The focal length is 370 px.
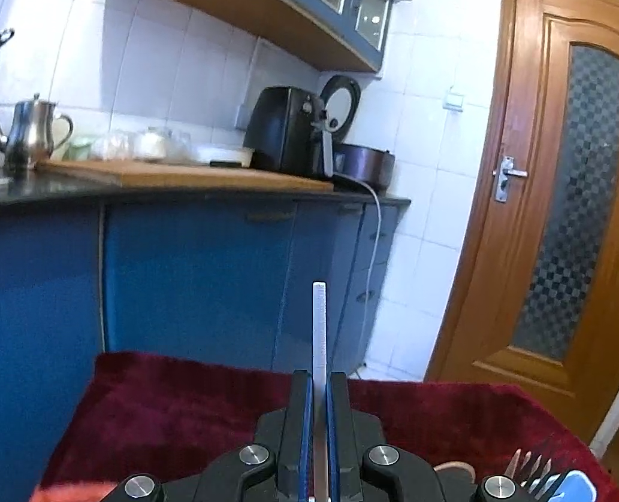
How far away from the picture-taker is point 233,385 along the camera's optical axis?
38.5 centimetres

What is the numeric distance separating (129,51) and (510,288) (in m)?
1.511

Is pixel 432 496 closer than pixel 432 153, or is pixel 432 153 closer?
pixel 432 496

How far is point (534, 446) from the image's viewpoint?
327 millimetres

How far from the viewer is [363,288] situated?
1341 mm

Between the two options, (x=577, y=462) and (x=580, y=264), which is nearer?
(x=577, y=462)

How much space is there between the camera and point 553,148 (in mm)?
1131

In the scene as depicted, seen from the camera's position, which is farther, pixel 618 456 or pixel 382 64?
pixel 382 64

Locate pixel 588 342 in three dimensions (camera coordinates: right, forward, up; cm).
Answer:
(109.8, 111.9, -33.4)

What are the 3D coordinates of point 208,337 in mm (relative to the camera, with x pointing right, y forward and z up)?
(-196, 684, -164)

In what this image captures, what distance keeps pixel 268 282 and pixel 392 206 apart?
74.8 centimetres

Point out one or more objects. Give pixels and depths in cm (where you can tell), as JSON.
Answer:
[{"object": "dark red cloth", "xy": [187, 402], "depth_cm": 33.7}, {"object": "steel teapot", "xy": [29, 130], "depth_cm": 59.4}, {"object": "white chopstick", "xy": [319, 331]}, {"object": "wooden cutting board", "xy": [175, 174], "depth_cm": 51.6}, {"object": "brown wooden door", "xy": [571, 199], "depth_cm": 112.4}, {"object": "black air fryer", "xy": [286, 136], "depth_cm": 105.2}]

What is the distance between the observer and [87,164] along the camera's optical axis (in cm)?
56.2

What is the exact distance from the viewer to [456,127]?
133.9 centimetres

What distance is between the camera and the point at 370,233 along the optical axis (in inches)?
49.26

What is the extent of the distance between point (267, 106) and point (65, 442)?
1.045 m

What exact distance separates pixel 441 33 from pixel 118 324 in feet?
5.115

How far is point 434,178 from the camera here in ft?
4.632
